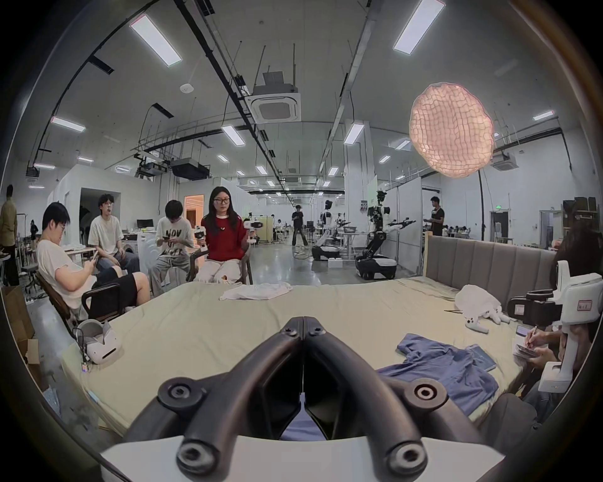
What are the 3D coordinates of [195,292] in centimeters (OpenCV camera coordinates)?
(-69.6, 33.9, 100.6)

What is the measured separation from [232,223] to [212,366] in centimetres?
132.6

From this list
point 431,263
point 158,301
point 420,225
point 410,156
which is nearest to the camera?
point 158,301

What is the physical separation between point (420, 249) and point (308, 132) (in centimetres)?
630.8

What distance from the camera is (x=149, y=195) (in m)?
5.570

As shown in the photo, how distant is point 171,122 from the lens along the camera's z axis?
4.648 m

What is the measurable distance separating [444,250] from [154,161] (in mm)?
8745

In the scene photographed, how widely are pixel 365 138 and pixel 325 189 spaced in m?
3.002

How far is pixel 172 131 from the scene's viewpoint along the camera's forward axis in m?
5.133

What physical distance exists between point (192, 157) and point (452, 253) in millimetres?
8420

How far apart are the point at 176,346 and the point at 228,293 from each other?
1.841 ft

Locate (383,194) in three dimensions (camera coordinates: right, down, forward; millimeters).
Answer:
(1455, -843, 2891)

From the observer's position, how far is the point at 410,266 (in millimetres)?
3065

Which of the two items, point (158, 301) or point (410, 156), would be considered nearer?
point (158, 301)

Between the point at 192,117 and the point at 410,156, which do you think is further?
the point at 410,156

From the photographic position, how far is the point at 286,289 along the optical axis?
3.726 ft

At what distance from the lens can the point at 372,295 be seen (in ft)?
3.335

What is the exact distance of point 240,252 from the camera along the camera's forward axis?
5.291 ft

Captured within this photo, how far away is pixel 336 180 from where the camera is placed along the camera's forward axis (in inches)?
310.28

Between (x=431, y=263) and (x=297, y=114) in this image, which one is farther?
(x=297, y=114)

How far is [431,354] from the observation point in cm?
41.5

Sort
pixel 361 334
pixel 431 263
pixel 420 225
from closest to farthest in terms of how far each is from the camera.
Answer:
pixel 361 334
pixel 431 263
pixel 420 225

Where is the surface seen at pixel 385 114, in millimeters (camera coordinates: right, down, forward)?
(3024, -4601, 4911)
